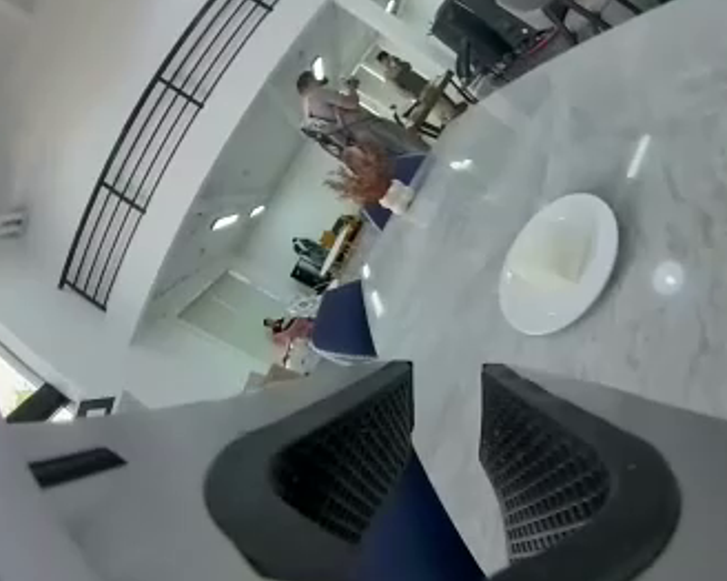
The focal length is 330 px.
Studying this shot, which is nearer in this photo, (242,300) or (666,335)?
(666,335)

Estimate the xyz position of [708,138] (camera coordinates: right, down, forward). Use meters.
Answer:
(0.274, -0.107, 0.160)

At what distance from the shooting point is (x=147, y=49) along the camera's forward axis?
340.0 cm

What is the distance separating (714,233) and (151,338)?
5.62 meters

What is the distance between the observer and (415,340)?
1.780 ft

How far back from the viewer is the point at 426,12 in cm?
419.0

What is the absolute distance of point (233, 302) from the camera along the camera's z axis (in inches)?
250.60

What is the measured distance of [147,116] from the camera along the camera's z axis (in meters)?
3.69

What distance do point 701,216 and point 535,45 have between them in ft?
11.31

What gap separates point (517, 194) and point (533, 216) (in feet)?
0.25

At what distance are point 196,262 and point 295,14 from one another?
3.93 metres

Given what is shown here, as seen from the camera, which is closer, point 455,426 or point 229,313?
point 455,426

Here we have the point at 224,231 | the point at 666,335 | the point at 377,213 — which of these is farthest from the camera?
the point at 224,231

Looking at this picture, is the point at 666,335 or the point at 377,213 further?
the point at 377,213

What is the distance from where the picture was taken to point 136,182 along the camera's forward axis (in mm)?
3972

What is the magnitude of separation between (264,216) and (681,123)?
6859 mm

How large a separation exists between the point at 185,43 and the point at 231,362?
4.46 metres

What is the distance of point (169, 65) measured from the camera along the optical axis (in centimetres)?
350.6

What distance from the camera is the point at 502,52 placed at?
2744mm

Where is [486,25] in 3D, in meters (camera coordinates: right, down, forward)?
(1.170, -2.689, 2.569)

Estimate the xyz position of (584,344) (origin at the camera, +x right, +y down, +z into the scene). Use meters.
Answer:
(0.173, 0.053, 0.240)

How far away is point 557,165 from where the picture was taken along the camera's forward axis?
0.36m

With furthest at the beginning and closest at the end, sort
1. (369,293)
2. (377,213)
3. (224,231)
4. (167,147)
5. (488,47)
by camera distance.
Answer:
(224,231) → (167,147) → (488,47) → (377,213) → (369,293)
